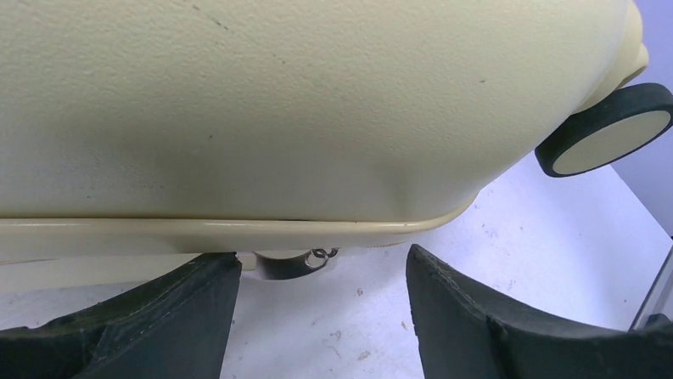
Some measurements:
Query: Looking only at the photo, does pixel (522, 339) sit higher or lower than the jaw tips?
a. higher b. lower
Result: b
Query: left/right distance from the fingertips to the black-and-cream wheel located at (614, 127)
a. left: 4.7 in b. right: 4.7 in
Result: b
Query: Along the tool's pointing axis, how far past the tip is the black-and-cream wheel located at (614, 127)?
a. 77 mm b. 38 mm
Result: b
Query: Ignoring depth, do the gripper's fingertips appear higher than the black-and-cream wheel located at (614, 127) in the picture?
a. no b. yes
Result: a
